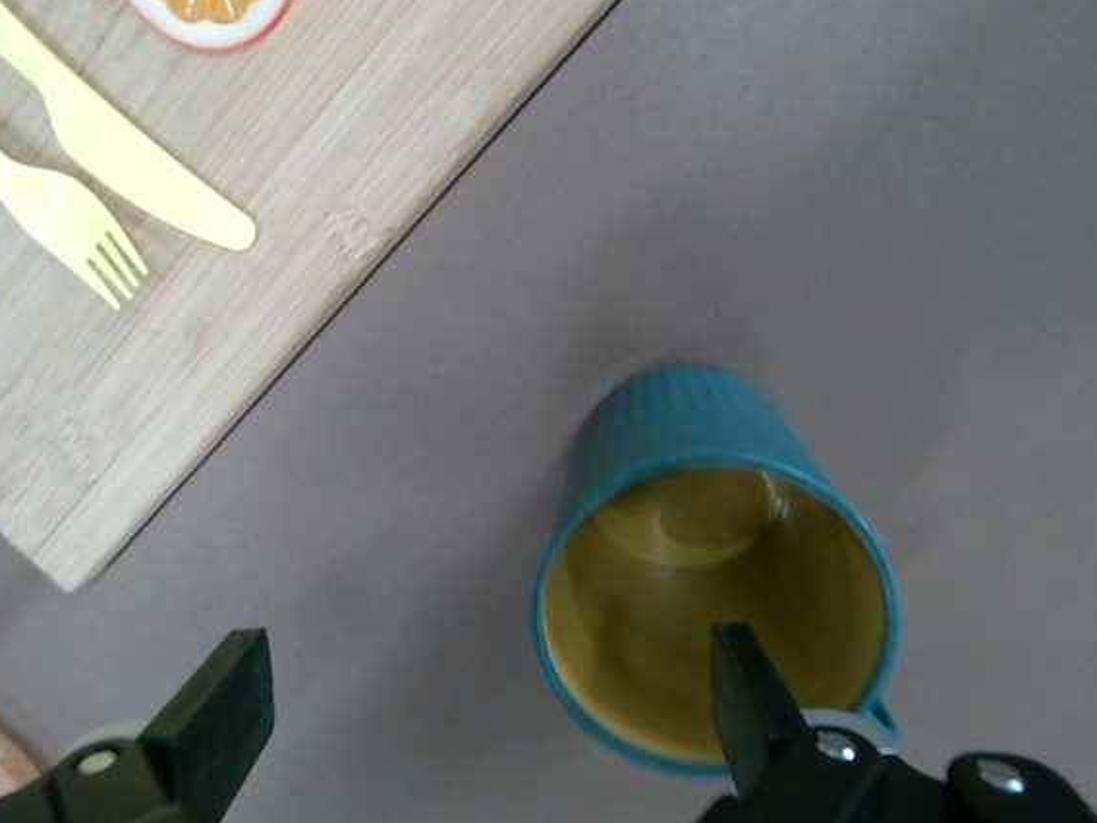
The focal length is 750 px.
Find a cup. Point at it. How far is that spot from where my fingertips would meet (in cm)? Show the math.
Where the fingertips would meet: at (492, 638), depth ≈ 16.4 cm
Cup: at (702, 518), depth ≈ 26.2 cm
Ahead = object depth − fingertip depth = 26.2 − 16.4 = 9.8 cm
Right of the fingertips ≈ 6.7 cm
Down from the fingertips ≈ -0.6 cm
Distance = √(ahead² + right² + down²) = √(9.8² + 6.7² + (-0.6)²) = 11.9 cm
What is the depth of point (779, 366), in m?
0.249
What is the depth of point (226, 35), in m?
0.227
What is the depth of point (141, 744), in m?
0.110
